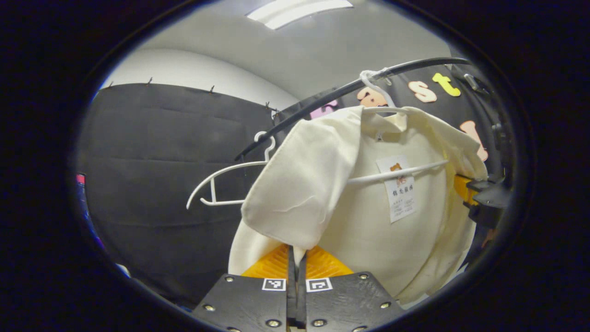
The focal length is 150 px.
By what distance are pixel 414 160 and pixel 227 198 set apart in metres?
0.944

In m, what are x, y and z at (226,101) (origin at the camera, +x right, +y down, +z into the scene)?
(-0.636, -0.697, 1.139)

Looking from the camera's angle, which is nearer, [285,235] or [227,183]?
[285,235]

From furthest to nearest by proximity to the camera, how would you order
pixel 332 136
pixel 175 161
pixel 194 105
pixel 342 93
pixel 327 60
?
pixel 327 60
pixel 194 105
pixel 175 161
pixel 342 93
pixel 332 136

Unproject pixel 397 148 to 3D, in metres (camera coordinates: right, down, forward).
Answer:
(0.151, -0.033, 0.178)

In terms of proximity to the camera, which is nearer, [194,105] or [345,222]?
[345,222]

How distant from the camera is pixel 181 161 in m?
0.701

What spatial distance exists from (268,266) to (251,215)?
0.048 m

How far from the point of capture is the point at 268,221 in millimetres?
96

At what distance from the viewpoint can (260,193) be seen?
9.4 cm

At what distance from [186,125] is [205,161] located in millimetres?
345

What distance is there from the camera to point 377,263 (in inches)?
4.89

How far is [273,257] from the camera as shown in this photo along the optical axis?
0.322 feet

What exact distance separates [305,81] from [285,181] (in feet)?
9.736

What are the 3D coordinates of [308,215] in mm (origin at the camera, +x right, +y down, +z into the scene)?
(10, 41, 107)

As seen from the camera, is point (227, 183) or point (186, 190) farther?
point (227, 183)

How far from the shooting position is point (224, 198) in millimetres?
835

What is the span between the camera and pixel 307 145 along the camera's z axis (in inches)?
4.75

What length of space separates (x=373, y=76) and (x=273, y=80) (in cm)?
284.1

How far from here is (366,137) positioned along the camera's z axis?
7.30 inches

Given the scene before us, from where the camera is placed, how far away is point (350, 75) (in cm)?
207.0

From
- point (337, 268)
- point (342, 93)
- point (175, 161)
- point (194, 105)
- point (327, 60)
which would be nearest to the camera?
point (337, 268)

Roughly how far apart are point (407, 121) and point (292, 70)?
106.77 inches
